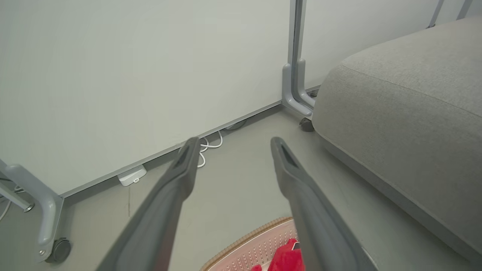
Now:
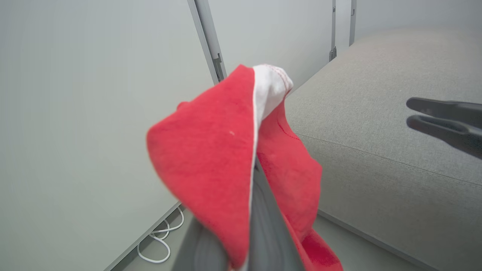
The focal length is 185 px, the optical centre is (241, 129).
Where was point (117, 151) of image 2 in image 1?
[187, 54]
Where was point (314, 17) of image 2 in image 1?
out of view
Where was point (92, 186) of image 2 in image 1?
[161, 79]
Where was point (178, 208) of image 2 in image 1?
[219, 132]
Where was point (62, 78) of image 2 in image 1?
out of view
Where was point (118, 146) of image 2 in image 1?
[189, 49]
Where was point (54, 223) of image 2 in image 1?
[125, 98]
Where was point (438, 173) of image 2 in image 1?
out of view
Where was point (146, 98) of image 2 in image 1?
[224, 9]
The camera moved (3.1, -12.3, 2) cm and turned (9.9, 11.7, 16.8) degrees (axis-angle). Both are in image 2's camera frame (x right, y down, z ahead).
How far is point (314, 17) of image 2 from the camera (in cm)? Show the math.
Same point in image 1: out of view, so can't triangulate
Depth ≈ 112.7 cm
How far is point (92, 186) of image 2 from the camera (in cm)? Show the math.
Same point in image 1: (161, 79)
Lens distortion: too large to triangulate
Depth ≈ 48.0 cm
